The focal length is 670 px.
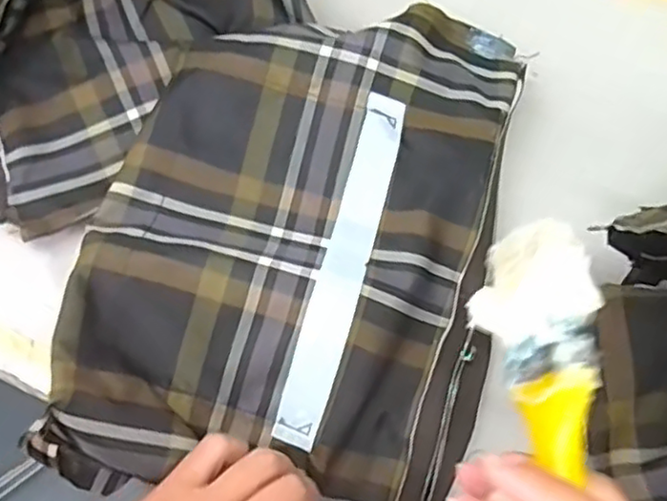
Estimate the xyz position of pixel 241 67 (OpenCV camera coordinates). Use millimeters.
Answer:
(-54, -108, 394)

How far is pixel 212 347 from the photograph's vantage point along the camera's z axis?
1.183 ft

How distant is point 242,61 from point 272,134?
0.05 metres

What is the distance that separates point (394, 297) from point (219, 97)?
15.6 centimetres

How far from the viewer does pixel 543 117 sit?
0.44 metres

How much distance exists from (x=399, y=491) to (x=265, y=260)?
0.458 feet

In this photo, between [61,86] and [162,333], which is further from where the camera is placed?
[61,86]

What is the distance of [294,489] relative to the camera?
1.049 ft

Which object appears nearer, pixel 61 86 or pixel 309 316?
pixel 309 316

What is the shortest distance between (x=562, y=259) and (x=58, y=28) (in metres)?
0.35

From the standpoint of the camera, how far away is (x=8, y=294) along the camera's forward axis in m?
0.41

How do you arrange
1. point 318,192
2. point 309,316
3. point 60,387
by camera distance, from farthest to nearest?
point 318,192 → point 309,316 → point 60,387

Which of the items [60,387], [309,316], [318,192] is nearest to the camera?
[60,387]

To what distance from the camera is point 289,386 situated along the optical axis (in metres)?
0.36

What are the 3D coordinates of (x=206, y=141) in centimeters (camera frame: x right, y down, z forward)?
(-7.4, -6.4, 39.1)

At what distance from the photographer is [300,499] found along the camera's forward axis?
1.045 feet

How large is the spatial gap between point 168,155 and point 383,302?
0.494 ft

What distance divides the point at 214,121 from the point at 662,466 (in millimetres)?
294

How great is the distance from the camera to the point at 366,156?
0.39m

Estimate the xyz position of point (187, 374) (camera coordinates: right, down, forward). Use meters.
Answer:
(-0.079, 0.067, 0.360)

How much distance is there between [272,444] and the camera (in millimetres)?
359

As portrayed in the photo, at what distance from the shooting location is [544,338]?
245mm
